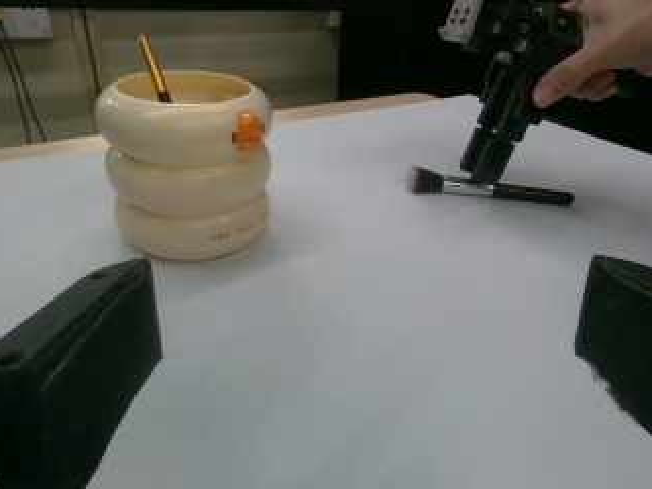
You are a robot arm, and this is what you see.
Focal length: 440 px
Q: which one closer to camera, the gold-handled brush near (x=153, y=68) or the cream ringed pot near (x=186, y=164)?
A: The cream ringed pot.
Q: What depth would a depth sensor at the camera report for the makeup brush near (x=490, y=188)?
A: 39.4 centimetres.
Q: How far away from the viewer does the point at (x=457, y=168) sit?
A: 45.2 centimetres.
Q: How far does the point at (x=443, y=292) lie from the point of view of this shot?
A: 27.9 centimetres.
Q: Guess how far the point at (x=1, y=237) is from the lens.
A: 28.8 centimetres.
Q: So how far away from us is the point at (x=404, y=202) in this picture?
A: 37.9 centimetres.
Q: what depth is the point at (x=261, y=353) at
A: 22.4 centimetres.
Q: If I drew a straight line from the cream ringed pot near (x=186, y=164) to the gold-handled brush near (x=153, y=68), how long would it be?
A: 8.5 centimetres.
